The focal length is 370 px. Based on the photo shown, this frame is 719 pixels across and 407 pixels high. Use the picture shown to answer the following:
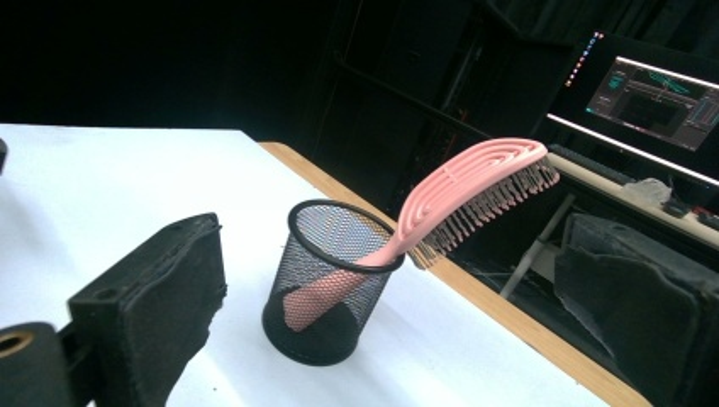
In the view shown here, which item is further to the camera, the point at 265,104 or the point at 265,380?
the point at 265,104

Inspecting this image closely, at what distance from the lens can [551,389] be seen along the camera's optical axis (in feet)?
1.15

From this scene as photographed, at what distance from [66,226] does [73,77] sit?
908 mm

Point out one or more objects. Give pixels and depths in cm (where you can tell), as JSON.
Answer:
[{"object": "black mesh cup", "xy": [336, 275]}, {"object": "lit monitor", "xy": [653, 94], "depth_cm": 128.6}, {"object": "pink hairbrush", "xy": [475, 183], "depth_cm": 22.9}]

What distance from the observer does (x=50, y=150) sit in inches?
15.47

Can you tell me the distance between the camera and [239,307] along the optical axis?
0.987 ft

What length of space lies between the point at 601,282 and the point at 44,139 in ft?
1.72

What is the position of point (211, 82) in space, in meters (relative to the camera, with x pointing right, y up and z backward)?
(-0.502, 0.420, -1.255)

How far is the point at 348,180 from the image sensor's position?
1.58m

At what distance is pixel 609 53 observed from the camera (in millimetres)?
1338

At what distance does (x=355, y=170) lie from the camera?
156.9 cm

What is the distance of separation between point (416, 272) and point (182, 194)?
28.6 centimetres

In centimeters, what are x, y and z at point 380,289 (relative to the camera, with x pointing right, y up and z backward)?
(1.7, -6.2, -27.1)

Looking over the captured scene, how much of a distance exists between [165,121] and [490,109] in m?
1.45

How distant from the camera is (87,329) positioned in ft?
0.18

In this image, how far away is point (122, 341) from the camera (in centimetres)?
5.7

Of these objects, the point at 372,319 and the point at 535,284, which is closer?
the point at 372,319

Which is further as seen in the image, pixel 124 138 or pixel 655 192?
pixel 655 192
